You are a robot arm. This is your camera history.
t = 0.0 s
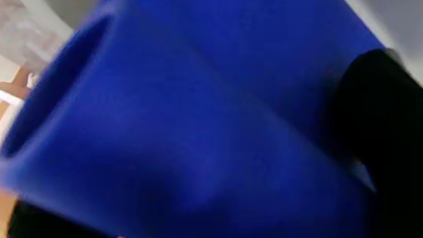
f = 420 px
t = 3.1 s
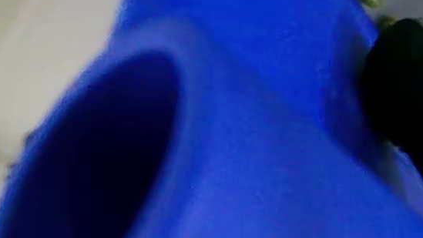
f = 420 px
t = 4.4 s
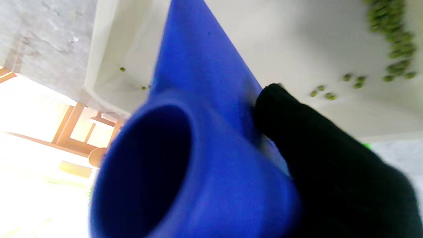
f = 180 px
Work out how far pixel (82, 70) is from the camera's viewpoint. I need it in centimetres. 27.1 cm
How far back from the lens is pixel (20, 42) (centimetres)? 24.8 cm
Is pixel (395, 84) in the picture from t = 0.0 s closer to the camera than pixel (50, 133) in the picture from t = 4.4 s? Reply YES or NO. YES
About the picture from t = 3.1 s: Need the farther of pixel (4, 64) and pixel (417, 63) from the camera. pixel (4, 64)
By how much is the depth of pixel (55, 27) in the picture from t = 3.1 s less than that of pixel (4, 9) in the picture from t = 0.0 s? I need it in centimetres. 11.3 cm
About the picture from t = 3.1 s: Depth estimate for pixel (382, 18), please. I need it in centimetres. 12.8 cm
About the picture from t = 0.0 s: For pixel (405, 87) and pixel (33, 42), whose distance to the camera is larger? pixel (33, 42)
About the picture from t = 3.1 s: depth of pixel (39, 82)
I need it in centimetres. 19.2 cm
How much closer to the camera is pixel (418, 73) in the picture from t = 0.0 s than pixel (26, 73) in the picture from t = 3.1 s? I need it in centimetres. 2.6 cm
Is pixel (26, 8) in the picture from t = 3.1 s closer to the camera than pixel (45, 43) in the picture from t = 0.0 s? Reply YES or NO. YES
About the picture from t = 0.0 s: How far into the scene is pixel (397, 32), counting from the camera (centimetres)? 14.6 cm
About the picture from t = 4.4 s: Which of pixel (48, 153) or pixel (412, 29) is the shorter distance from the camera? pixel (412, 29)
